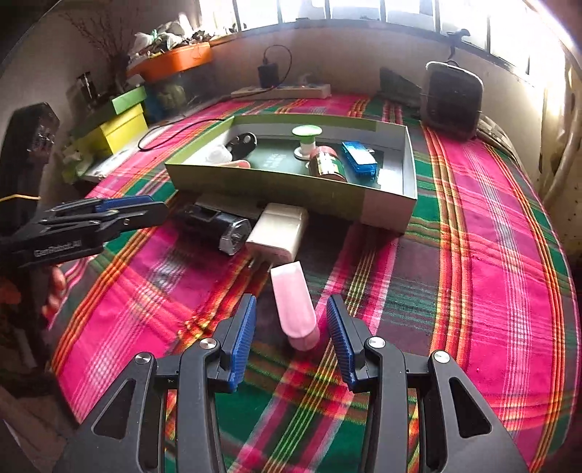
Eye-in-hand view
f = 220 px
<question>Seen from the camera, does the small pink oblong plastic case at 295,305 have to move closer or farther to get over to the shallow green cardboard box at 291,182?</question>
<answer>farther</answer>
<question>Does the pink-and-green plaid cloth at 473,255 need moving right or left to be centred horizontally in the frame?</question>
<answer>left</answer>
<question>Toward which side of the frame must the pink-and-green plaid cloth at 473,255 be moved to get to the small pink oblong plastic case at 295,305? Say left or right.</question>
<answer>left</answer>
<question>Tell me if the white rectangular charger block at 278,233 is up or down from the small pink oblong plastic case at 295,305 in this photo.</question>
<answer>up</answer>
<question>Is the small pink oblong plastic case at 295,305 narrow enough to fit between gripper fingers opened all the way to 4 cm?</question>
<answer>yep</answer>
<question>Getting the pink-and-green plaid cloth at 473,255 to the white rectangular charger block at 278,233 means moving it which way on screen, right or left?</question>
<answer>left</answer>
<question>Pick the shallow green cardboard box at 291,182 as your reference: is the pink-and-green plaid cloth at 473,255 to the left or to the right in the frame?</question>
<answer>right</answer>
